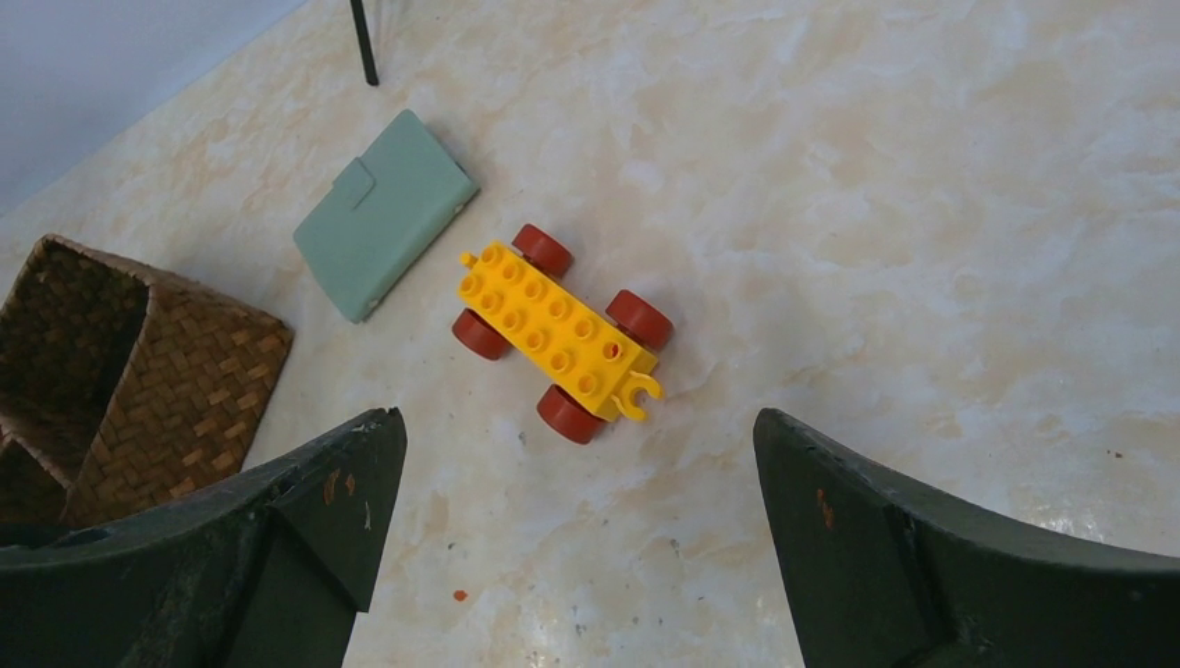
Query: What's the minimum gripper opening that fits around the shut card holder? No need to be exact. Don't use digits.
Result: One hundred five millimetres
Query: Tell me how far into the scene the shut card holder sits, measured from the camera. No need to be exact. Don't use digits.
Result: Three hundred thirty-four millimetres
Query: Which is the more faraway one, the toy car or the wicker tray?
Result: The wicker tray
